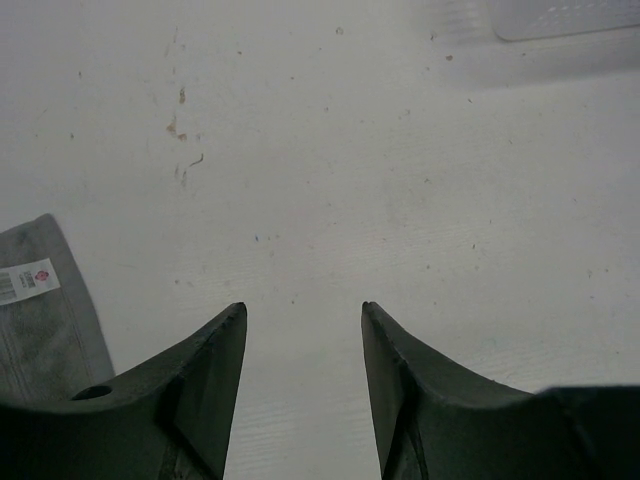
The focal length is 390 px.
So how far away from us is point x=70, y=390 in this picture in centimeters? 30.7 cm
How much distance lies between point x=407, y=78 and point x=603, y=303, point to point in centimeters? 26.4 cm
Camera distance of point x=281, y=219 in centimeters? 34.2 cm
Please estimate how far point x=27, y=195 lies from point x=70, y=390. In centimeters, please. 17.7 cm
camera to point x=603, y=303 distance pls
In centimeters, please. 32.9 cm
